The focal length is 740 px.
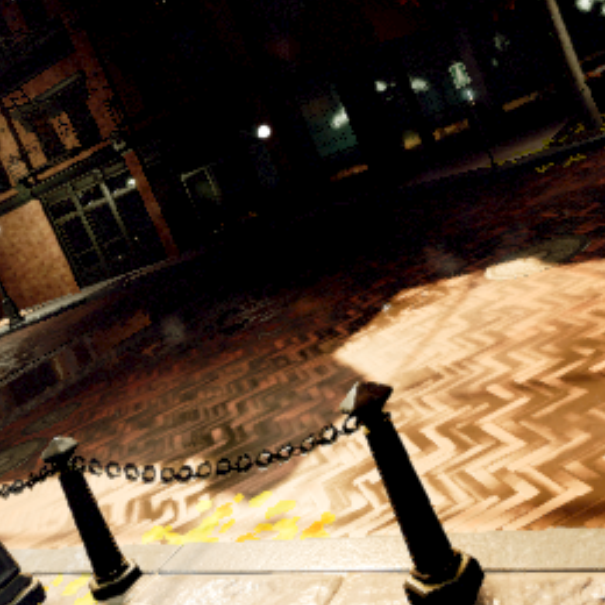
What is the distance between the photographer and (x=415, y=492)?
2836mm

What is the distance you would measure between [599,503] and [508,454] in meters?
0.73

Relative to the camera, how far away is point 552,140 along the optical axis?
1323cm

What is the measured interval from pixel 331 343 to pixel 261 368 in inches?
30.0

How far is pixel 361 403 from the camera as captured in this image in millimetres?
2737

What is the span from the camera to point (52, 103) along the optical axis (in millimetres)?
23185

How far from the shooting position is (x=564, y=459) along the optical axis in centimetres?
376

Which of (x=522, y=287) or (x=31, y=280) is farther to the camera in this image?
(x=31, y=280)

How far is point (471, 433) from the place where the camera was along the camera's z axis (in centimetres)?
442

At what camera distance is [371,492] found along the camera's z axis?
14.0ft

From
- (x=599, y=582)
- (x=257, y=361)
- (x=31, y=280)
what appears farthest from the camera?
(x=31, y=280)

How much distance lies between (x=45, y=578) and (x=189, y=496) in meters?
1.03

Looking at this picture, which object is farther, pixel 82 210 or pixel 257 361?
pixel 82 210

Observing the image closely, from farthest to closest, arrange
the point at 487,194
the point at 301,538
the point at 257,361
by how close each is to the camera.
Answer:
the point at 487,194 → the point at 257,361 → the point at 301,538

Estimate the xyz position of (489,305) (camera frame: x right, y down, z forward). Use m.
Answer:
(1.62, 0.00, 6.47)

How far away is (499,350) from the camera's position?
5.43 meters

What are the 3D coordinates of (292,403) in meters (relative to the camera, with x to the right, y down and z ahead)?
(-0.08, 0.79, 6.22)

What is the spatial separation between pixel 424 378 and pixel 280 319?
13.2 feet

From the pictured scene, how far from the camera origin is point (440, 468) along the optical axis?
165 inches

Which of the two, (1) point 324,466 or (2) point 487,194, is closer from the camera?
(1) point 324,466

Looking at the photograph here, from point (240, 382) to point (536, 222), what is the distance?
13.0ft

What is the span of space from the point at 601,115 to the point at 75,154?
16102 mm

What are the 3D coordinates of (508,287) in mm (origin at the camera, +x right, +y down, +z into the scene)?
(1864, -170, 6741)
